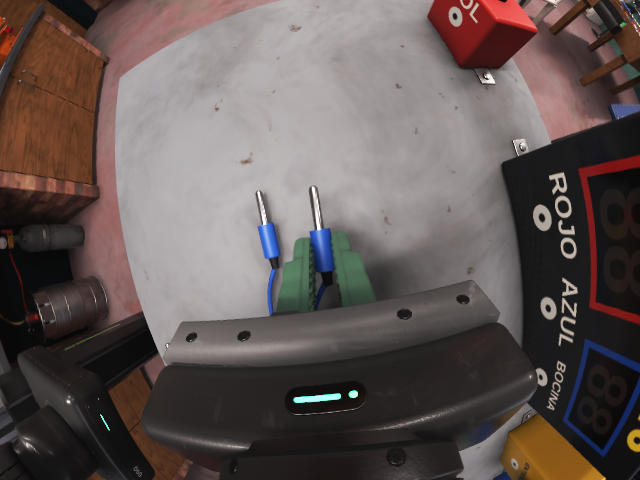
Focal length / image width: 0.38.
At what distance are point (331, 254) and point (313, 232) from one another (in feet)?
0.061

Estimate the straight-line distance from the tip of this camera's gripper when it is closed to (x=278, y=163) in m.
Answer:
0.091

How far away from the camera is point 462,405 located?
0.037 metres

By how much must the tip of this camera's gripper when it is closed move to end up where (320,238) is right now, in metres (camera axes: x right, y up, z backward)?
(-0.001, 0.006, 0.009)

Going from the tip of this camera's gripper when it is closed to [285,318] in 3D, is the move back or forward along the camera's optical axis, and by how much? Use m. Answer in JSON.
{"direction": "back", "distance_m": 0.089}

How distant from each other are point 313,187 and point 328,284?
0.065 m

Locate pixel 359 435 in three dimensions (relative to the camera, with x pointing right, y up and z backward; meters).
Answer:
(0.007, -0.037, -0.035)

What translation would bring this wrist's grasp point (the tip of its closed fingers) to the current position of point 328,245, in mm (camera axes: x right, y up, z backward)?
(4, 2, 8)

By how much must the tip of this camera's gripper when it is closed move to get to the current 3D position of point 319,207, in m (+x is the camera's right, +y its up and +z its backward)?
(-0.002, 0.027, 0.005)

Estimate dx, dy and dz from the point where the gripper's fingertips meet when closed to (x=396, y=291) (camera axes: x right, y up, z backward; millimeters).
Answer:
(66, -41, -40)

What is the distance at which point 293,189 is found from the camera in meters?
0.204

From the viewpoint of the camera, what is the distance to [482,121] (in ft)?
0.632

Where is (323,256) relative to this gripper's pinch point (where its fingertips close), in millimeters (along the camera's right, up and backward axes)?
(0, -5, 9)

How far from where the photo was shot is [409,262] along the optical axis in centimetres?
20.2

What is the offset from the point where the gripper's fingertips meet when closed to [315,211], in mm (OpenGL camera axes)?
(-5, 24, 6)

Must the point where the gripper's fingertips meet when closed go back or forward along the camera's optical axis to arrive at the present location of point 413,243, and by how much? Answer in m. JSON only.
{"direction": "forward", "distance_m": 0.038}

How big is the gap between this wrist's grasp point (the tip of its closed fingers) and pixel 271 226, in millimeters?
54

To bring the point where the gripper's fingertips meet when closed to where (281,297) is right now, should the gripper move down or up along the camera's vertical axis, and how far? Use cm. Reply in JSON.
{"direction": "down", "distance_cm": 2.1}

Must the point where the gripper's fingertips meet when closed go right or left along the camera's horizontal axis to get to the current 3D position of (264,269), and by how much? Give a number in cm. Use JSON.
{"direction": "left", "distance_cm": 5.1}
